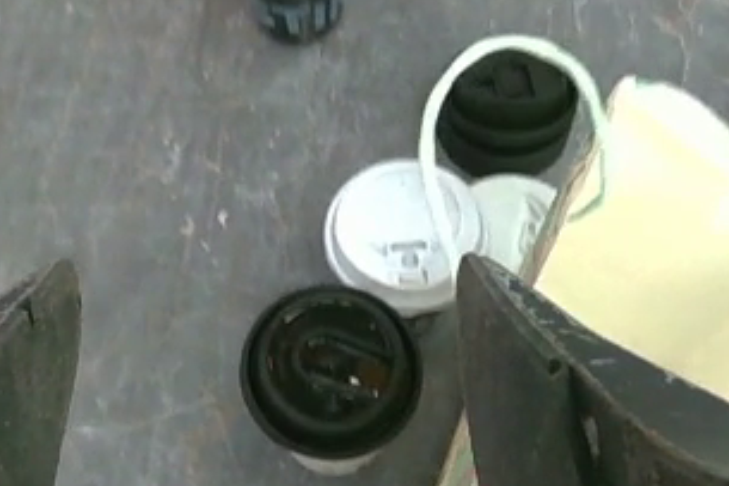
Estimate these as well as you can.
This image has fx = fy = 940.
How wide does the black-lidded cup measure? Answer: ~86 millimeters
depth from camera for the black-lidded cup Answer: ~452 millimeters
